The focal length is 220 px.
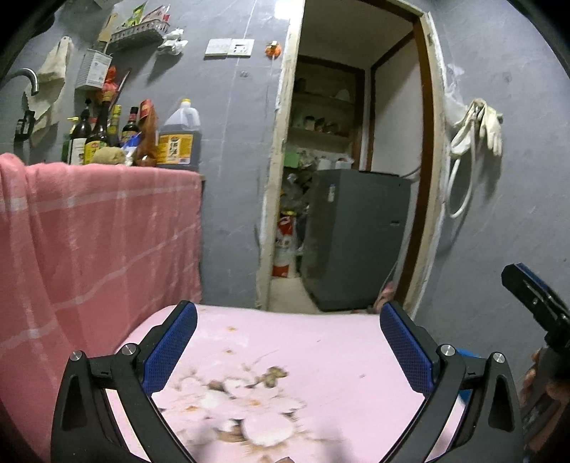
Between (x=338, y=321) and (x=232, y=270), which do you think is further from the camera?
(x=232, y=270)

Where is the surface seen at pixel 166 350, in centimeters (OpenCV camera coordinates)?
(-4.9, 4.5, 7.1)

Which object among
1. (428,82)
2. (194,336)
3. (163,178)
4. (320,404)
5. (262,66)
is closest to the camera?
(320,404)

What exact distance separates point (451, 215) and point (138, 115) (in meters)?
1.250

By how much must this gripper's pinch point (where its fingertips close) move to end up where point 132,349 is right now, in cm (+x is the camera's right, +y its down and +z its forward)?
(-5.9, 0.7, -7.0)

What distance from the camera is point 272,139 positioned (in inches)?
26.38

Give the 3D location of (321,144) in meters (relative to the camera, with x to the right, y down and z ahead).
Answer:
(0.330, -0.911, 1.916)

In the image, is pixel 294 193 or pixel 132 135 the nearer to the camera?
pixel 132 135

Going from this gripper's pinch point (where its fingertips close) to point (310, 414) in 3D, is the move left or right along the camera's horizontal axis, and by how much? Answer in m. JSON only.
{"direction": "right", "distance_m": 0.026}

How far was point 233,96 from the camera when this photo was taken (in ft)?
1.991

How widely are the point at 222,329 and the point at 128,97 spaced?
88.7 cm

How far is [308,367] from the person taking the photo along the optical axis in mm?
263

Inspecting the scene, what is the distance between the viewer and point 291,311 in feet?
4.256

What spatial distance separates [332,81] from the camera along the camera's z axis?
5.698 ft

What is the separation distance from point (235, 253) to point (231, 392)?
1.871 ft

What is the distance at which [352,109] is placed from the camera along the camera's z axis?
1.824 meters

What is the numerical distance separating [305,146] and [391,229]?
116.5 centimetres

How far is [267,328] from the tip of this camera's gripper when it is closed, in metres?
0.239

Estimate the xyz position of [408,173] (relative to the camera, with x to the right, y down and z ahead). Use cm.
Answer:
(80.1, -43.5, 122.3)

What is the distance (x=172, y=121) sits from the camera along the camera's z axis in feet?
1.774

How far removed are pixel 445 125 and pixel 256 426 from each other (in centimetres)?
115.5

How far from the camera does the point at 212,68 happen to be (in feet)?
1.845

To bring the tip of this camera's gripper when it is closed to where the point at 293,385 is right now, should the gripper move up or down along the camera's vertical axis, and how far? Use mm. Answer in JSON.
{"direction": "down", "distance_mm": 146}

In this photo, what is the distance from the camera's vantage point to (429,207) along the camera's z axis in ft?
2.710

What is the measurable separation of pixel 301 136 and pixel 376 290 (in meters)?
1.479

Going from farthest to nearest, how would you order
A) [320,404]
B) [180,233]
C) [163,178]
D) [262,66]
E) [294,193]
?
[294,193], [262,66], [180,233], [163,178], [320,404]

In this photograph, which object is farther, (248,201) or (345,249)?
(345,249)
